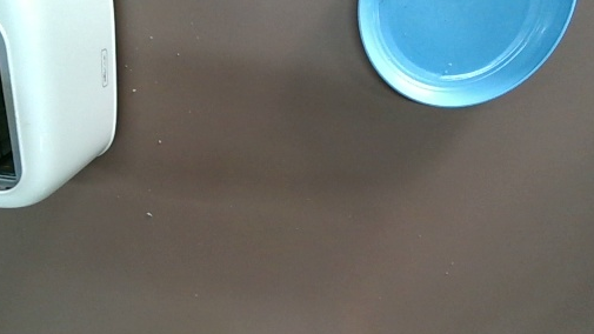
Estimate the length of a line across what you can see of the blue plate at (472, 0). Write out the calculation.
Physical size ≈ 19.8 cm
Edges: (358, 7), (575, 7)
Apparent size = 575 - 358 = 217 px
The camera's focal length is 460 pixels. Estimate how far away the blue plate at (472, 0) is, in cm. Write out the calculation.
Distance from the camera = focal length × physical size / apparent size = 460 × 19.8 / 217 = 42.0 cm
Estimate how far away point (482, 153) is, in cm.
51.3
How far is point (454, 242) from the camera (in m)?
0.566
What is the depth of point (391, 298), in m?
0.611
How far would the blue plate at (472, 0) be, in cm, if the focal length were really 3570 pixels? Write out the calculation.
Distance from the camera = focal length × physical size / apparent size = 3570 × 19.8 / 217 = 325.7 cm
